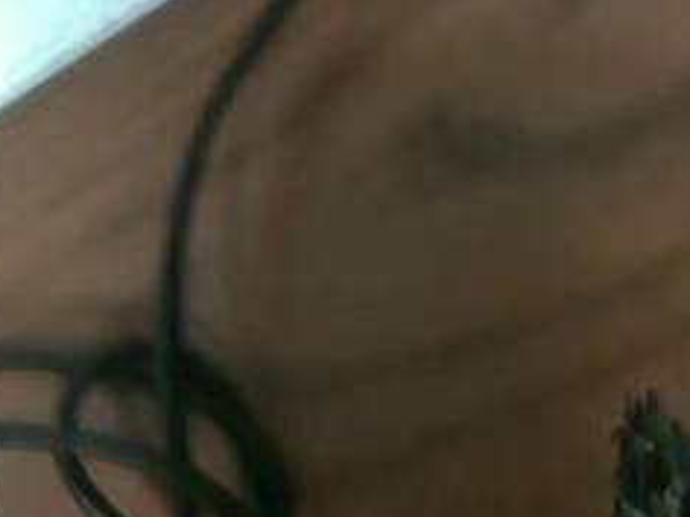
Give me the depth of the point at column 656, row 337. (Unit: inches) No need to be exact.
7 in.
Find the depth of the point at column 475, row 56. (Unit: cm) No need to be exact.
21 cm.
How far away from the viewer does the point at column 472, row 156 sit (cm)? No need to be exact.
20 cm.
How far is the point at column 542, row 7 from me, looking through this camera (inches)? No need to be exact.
8 in.
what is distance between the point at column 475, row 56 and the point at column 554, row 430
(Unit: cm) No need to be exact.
8 cm.
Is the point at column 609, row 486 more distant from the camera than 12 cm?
Yes.
